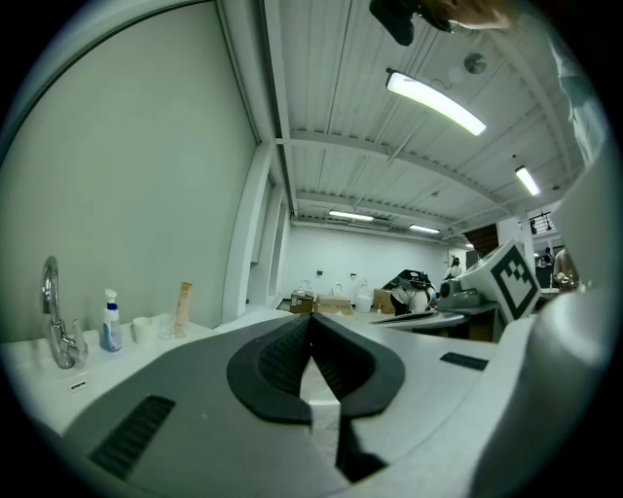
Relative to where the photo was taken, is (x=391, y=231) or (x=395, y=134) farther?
(x=391, y=231)

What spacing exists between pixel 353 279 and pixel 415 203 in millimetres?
2374

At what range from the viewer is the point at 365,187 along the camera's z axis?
8.358 ft

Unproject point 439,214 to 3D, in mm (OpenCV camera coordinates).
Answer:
(3165, -794, 2868)

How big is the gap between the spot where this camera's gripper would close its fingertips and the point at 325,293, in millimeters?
3778

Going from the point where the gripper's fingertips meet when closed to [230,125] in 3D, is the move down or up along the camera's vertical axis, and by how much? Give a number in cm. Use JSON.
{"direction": "up", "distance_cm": 99.6}

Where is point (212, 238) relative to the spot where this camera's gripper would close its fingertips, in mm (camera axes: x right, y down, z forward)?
(-719, -112, 848)

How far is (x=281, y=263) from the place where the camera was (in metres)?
3.041

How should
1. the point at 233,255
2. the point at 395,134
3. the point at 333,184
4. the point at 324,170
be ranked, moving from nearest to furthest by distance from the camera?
the point at 233,255 → the point at 395,134 → the point at 324,170 → the point at 333,184

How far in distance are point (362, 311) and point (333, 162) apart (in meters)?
3.488

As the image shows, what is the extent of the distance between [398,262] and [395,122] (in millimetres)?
3603

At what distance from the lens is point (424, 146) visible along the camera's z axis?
1387 mm

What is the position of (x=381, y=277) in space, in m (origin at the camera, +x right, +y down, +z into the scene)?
(1.965, 0.859, 3.791)

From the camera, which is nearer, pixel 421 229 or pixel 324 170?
pixel 324 170

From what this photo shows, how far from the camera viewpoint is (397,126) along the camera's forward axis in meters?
1.253

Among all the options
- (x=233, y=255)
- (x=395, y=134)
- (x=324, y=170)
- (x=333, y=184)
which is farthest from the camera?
(x=333, y=184)

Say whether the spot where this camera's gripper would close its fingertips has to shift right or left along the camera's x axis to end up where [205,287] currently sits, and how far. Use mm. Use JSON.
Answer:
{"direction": "left", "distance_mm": 757}

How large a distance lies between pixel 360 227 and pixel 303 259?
1743 millimetres

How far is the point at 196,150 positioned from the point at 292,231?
327.5 cm

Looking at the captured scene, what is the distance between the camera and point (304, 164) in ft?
7.148

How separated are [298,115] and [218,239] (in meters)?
1.581

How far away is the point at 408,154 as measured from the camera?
5.050 ft

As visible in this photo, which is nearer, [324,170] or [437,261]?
[324,170]

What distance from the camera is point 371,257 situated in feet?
12.667

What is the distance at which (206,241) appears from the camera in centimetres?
89.2

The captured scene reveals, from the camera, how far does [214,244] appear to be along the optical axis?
0.988m

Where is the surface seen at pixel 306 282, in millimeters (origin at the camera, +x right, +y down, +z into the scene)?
(-103, 920, 3696)
